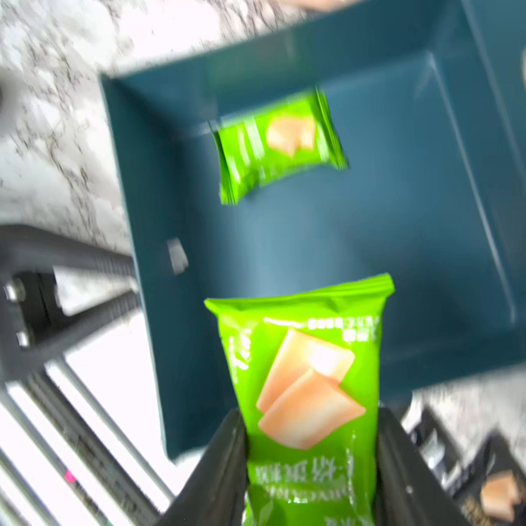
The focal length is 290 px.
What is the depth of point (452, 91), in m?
0.194
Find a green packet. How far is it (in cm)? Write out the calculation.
Location: (282, 139)
Edges: (220, 164), (332, 127)
Span in the image = √((332 − 220)² + (164 − 127)²) = 118 px
Real span ≈ 7.9 cm
Depth = focal length × real span / span in the image = 290 × 7.9 / 118 = 19.4 cm
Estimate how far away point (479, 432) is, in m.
0.255
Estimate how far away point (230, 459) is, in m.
0.073
